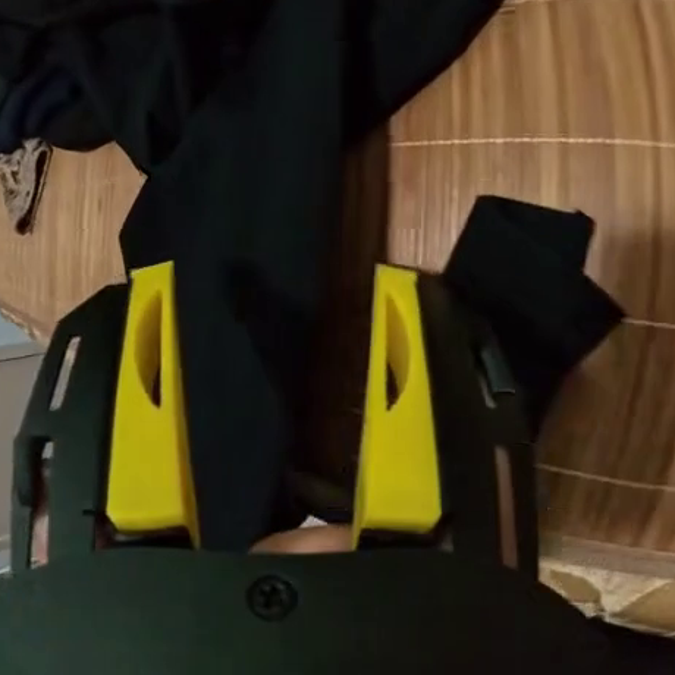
From this vantage point, how far off is point column 432, row 599? Report lengths in centimeters. Roughly is fine. Answer: Approx. 5 cm
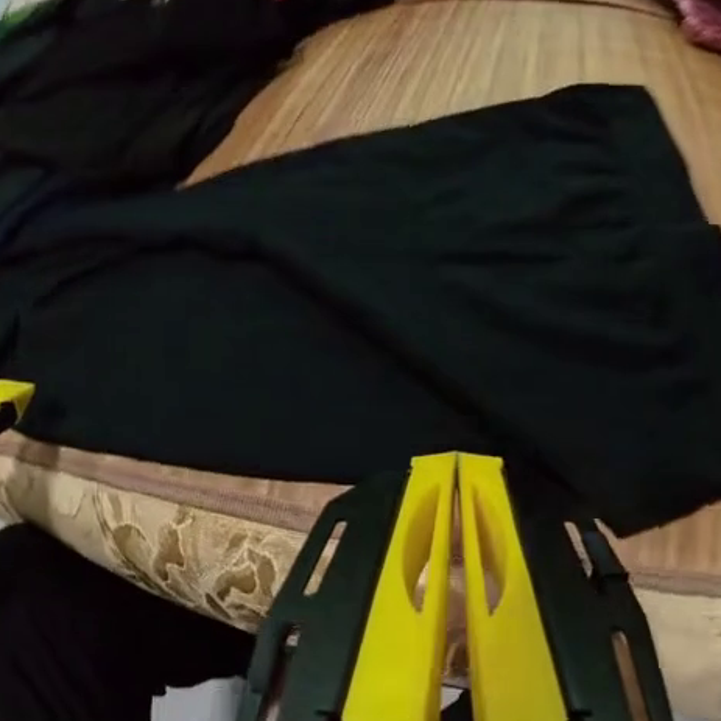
From this vantage point, how far off is point column 615, row 262? Report lengths in centimeters. Roughly is fine. Answer: Approx. 29 cm
